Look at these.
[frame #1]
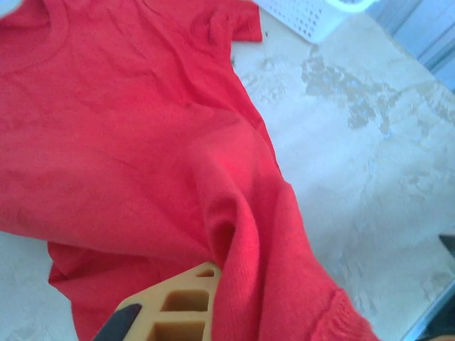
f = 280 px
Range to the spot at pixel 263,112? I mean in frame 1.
About 16.3 in
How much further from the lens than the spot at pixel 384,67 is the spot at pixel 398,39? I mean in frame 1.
About 3.7 in
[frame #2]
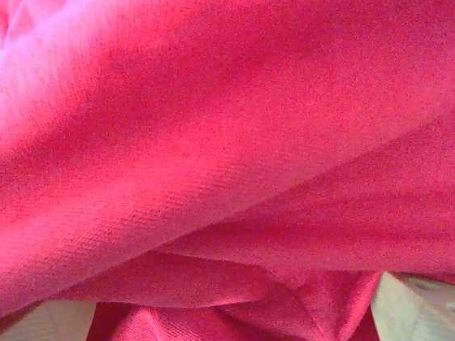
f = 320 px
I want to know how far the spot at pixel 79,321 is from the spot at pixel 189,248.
About 1.7 in
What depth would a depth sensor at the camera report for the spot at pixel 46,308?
About 2.9 in
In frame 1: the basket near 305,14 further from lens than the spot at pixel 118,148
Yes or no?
Yes
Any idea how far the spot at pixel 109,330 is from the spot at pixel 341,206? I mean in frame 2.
About 3.2 in
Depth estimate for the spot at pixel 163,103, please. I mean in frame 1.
About 15.1 in
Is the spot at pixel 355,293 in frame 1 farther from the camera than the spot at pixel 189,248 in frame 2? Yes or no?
Yes
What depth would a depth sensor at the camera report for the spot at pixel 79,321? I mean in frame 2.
About 3.4 in
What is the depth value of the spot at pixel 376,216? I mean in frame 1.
About 14.7 in
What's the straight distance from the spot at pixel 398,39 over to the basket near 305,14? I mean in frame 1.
About 11.2 in
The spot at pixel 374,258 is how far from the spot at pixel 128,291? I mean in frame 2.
About 2.3 in
